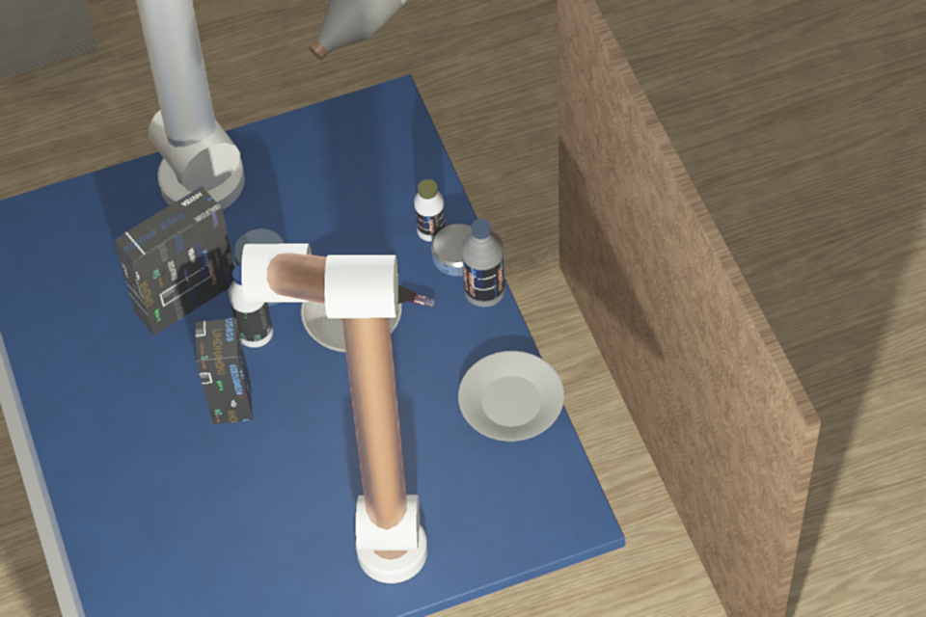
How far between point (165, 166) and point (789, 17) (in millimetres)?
1701

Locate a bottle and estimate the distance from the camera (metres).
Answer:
[482, 265], 3.384 metres

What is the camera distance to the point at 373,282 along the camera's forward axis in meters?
2.73

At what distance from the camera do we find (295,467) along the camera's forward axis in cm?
333.0

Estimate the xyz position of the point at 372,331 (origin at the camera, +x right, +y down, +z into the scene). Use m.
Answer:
(-0.115, 0.029, 2.789)

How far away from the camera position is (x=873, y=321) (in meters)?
4.31

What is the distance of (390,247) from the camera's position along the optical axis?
139.78 inches

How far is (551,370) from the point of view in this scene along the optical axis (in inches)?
133.23

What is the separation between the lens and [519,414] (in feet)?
11.03

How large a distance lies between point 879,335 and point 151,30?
1.70m

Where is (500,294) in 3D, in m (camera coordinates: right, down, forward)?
(0.059, -0.022, 3.471)

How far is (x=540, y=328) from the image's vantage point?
14.222ft

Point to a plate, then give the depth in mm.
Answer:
(511,395), 3380 mm

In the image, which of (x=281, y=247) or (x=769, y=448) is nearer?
(x=281, y=247)

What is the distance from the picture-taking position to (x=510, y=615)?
13.092 ft

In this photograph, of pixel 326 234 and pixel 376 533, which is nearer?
pixel 376 533

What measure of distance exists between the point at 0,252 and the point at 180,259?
376mm

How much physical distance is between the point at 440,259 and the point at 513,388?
255 mm

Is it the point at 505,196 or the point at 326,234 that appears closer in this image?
the point at 326,234
